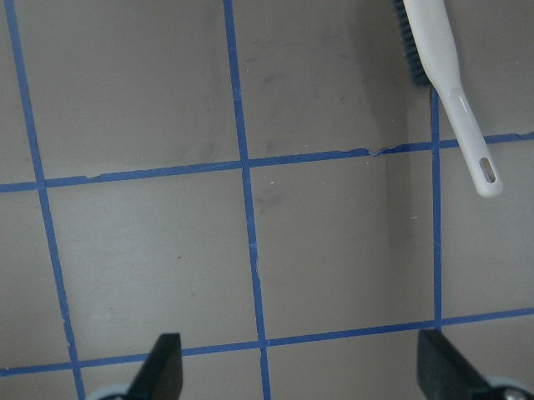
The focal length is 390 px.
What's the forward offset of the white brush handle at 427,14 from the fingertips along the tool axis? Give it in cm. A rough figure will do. 26
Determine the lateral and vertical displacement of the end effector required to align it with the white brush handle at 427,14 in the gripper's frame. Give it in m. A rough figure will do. 0.15 to the right, 0.23 up
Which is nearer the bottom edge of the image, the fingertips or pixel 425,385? pixel 425,385
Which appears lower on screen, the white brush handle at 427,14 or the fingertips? the fingertips
